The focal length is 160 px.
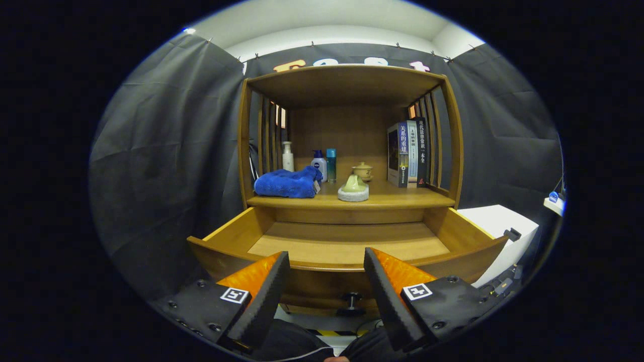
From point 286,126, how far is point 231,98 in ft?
2.71

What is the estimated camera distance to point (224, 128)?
3.056ft

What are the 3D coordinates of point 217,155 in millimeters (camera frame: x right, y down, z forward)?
(-718, -246, 893)

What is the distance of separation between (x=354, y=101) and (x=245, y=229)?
65.0 centimetres

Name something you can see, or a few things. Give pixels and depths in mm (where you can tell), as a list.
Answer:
- dark knob (351, 301)
- drawer (347, 246): 378 mm
- wooden cabinet (349, 151): 690 mm
- white box (497, 223)

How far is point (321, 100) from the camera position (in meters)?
0.57

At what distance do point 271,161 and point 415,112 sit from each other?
0.60 m

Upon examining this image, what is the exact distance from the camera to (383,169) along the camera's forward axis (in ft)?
2.26

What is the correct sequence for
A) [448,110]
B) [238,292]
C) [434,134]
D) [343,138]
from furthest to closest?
[343,138] > [434,134] > [448,110] > [238,292]

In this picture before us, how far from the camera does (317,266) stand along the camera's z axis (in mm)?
144

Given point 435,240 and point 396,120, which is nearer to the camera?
point 435,240

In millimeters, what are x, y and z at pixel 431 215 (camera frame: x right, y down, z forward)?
(317, 96, 419)

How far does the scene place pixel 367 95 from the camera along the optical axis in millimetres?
512

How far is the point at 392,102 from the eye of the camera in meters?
0.56

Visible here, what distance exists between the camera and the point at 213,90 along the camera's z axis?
76.5 cm

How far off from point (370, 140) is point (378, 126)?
0.266 ft

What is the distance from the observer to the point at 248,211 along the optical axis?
0.36 m

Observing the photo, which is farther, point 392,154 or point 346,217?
point 392,154
